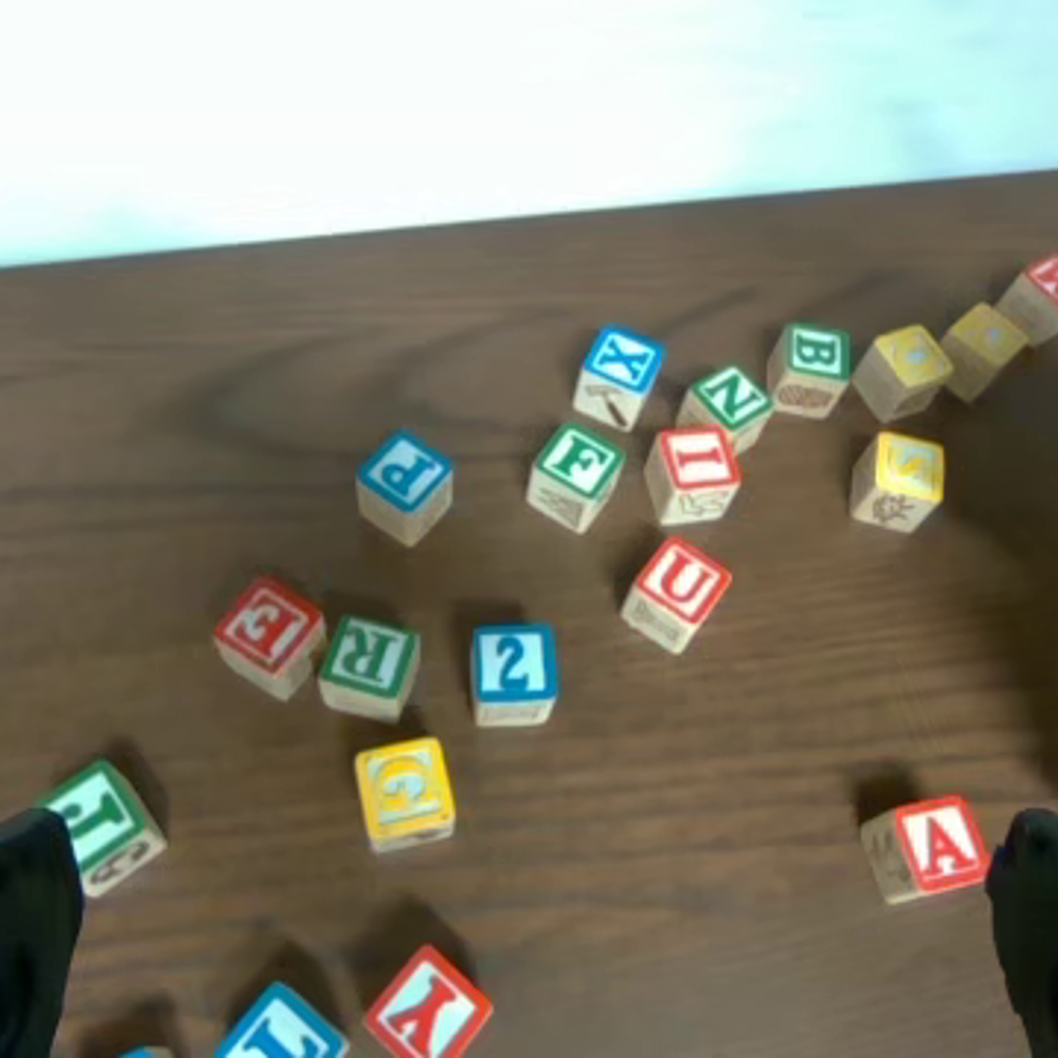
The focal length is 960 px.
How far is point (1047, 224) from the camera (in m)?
0.547
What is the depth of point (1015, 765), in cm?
38.8
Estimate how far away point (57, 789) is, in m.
0.347
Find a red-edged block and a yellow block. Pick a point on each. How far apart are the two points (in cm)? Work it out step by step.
Red-edged block: at (268, 633), depth ≈ 35.1 cm
Yellow block: at (909, 465), depth ≈ 41.5 cm
Gap in the image plane ≈ 26.9 cm
Depth gap = 41.5 - 35.1 = 6.4 cm
Distance = sqrt(gap in the image plane^2 + depth gap^2) = sqrt(26.9^2 + 6.4^2) = 27.7 cm
